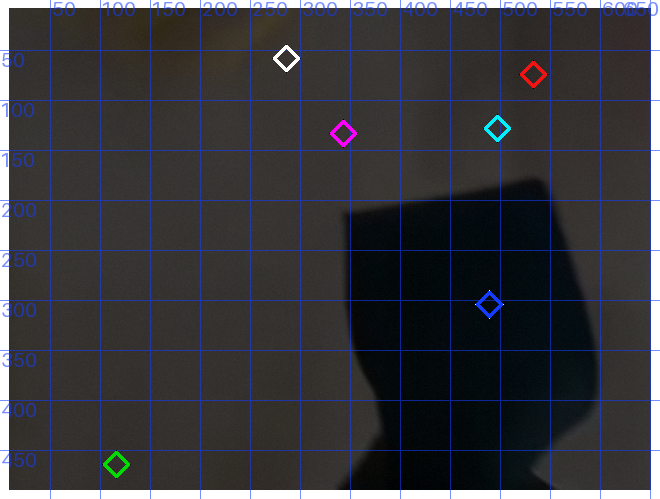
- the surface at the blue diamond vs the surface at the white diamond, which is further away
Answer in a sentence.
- Comparing the surface at the white diamond and the surface at the blue diamond, the more distant object is the surface at the white diamond.
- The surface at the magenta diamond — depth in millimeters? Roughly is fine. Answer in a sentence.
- The depth of the surface at the magenta diamond is 158 millimeters.
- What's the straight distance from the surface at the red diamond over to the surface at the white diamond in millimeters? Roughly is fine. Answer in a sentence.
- The estimated distance from the surface at the white diamond to the surface at the red diamond is 49 millimeters.
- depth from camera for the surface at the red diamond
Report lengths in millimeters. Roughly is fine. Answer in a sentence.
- The estimated depth of the surface at the red diamond from the camera is 171 millimeters.
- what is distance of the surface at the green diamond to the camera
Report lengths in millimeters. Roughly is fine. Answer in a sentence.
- The camera's distance to the surface at the green diamond comes out to 140 millimeters.
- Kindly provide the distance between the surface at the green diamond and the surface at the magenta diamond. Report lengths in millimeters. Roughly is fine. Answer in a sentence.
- As the crow flies, the surface at the green diamond to the surface at the magenta diamond is 68 millimeters.
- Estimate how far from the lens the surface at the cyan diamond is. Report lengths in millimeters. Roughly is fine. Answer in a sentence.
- The depth of the surface at the cyan diamond is 168 millimeters.
